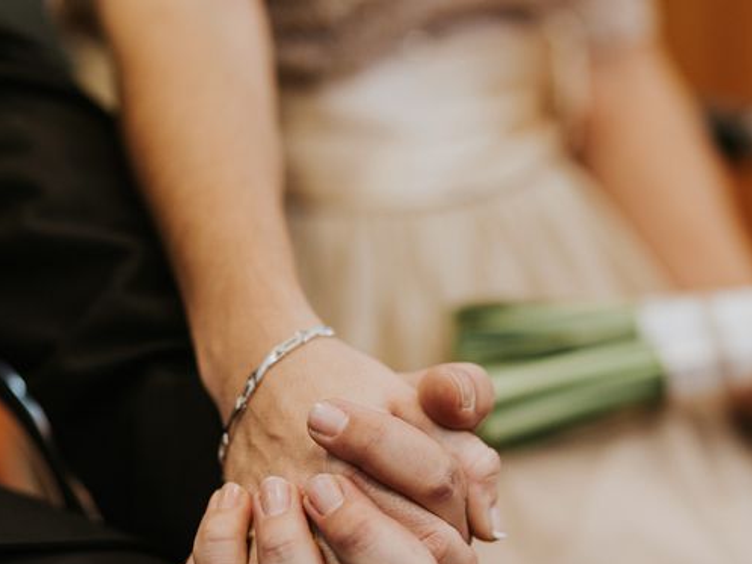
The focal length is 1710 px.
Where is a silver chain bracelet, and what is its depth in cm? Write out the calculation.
Location: (260, 375)
Endpoints: (218, 460), (316, 325)
Size in the image = sqrt((316 - 218)^2 + (460 - 325)^2) = 167 px
Actual size: about 6.2 cm
Depth = focal length * actual size / size in the image = 1710 * 6.2 / 167 = 63.5 cm
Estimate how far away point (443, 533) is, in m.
0.59
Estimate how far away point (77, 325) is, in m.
0.69
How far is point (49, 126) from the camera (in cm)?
73.6
